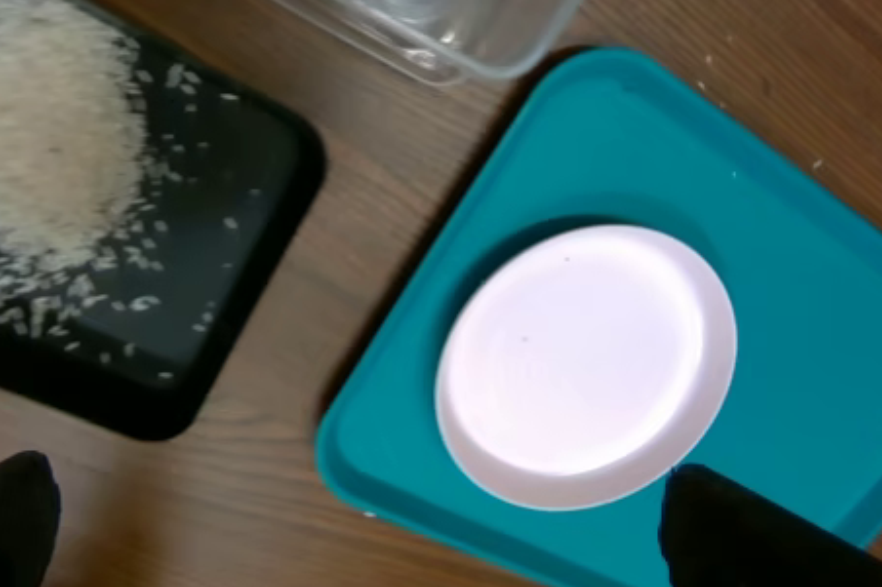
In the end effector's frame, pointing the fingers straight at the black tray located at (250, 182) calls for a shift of 58 millimetres left and 35 millimetres down.
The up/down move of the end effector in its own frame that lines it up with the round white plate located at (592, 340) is 135 millimetres down.
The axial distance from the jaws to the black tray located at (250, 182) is 242 millimetres.
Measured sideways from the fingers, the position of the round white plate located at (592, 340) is 136 millimetres right.
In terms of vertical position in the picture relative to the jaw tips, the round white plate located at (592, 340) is further up.
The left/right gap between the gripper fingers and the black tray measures 58 millimetres left.
